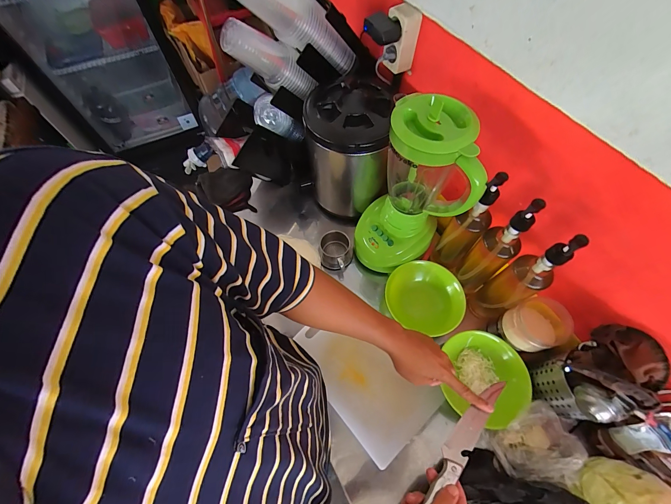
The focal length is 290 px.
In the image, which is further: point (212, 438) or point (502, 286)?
point (502, 286)

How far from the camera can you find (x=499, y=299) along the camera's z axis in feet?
1.938

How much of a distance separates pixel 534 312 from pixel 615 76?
1.381ft

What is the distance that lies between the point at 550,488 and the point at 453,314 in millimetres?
301

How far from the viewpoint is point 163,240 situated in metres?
0.211

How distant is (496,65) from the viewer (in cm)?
47.3

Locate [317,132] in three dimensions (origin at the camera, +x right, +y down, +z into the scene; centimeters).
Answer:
(-3.8, -24.9, 61.4)

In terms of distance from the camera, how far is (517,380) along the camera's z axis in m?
0.546

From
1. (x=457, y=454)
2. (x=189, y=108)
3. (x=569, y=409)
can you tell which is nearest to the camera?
(x=457, y=454)

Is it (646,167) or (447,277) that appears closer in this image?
(646,167)

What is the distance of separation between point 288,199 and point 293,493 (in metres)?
0.730

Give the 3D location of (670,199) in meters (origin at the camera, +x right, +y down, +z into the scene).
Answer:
(0.415, -0.064, 0.363)

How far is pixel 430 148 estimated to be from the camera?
449 millimetres

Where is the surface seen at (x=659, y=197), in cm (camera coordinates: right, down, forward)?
(41.0, -6.9, 37.2)

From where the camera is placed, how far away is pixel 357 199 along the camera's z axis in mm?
756

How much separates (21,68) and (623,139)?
180.9 centimetres

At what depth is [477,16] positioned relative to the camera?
1.527 ft

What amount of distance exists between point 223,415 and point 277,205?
29.93 inches

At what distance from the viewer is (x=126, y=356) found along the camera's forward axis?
0.567ft

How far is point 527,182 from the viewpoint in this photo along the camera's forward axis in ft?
1.715

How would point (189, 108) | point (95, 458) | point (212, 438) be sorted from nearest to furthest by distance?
point (95, 458)
point (212, 438)
point (189, 108)

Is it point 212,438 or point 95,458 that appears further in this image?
point 212,438

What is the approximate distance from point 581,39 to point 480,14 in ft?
0.530
